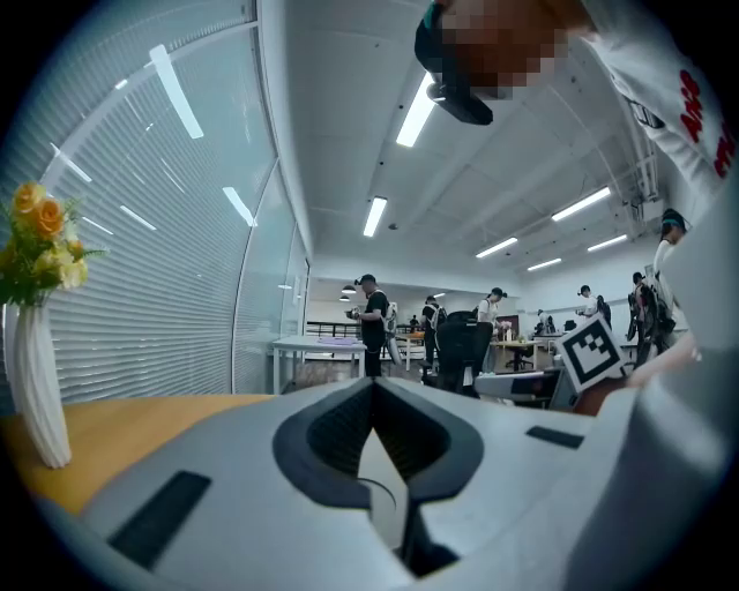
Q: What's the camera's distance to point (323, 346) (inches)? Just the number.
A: 65.0
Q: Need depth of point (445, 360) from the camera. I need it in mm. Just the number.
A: 1305
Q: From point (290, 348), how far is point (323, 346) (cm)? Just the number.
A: 33.0
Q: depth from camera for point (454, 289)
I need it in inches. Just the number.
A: 195.7
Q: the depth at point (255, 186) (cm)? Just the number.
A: 96.3
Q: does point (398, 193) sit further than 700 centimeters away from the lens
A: no
